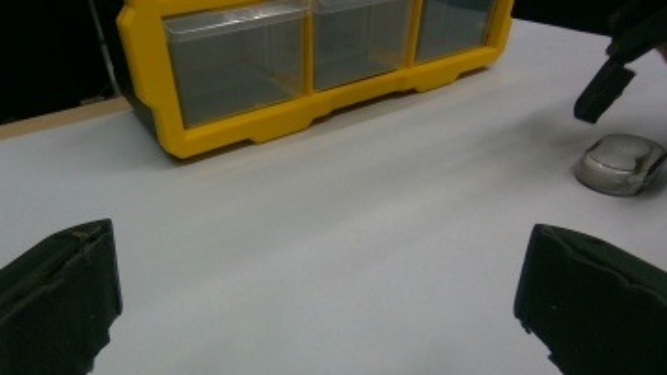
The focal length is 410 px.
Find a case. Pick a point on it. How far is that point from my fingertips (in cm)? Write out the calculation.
Where the fingertips would meet: pixel (314, 249), depth: about 11.4 cm
Case: pixel (621, 165), depth: about 26.5 cm
Forward = object depth - fingertip depth = 26.5 - 11.4 = 15.1 cm
Right of the fingertips: about 21.6 cm
Down from the fingertips: about -4.5 cm
Total distance = sqrt(forward^2 + right^2 + down^2) = sqrt(15.1^2 + 21.6^2 + (-4.5)^2) = 26.7 cm
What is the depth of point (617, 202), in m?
0.265
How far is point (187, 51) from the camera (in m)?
0.281
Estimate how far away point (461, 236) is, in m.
0.247
